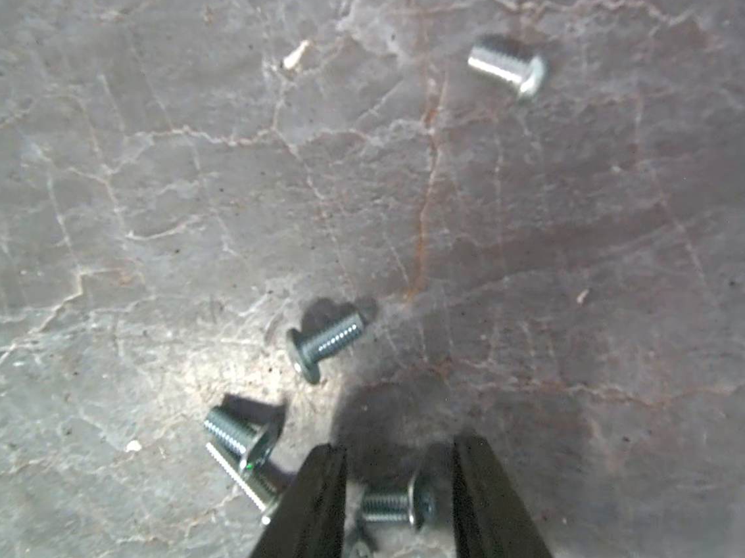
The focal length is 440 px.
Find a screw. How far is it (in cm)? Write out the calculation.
Position in the image: (524, 70)
Opposite edges: (476, 42), (542, 84)
Apparent size = sqrt((542 - 476)^2 + (84 - 42)^2) = 78 px
Physical size: about 1.4 cm
Distance = focal length * physical size / apparent size = 440 * 1.4 / 78 = 7.9 cm
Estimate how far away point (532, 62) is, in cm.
7.8
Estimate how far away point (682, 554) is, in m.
0.10
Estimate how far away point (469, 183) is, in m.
0.09
